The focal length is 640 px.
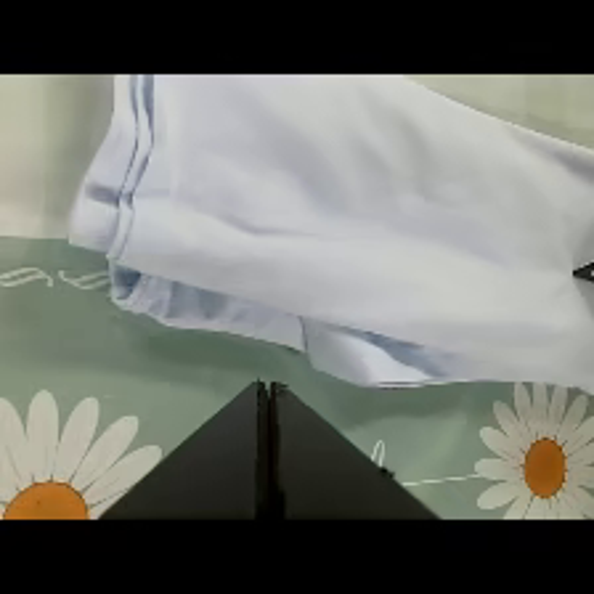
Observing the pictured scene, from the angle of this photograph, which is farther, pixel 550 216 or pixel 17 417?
pixel 550 216

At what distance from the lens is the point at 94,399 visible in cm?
30.1

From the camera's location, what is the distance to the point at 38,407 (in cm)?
29.0

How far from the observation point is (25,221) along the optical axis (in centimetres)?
29.3

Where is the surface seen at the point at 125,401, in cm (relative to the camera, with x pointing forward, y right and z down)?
(30.7, -7.3, 4.6)

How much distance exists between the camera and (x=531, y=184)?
422 millimetres

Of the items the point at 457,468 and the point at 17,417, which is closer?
the point at 17,417

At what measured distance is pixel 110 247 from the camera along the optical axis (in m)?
0.309

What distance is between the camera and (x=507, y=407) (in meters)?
0.411

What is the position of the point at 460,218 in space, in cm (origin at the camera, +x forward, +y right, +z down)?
(39.9, 11.5, -5.6)

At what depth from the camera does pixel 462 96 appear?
0.410 metres

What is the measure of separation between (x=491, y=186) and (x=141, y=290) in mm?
235

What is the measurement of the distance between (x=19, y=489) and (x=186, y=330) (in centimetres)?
10.6

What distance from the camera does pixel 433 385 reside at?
387mm

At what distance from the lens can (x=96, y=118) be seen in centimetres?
30.9

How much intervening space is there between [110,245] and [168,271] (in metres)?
0.031

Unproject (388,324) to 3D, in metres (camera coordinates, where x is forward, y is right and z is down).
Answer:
(0.355, 0.062, 0.010)

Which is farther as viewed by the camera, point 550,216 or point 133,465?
point 550,216

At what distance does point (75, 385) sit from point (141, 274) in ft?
0.205

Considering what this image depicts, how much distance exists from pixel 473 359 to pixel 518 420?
6.7 centimetres

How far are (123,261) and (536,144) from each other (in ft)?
0.942
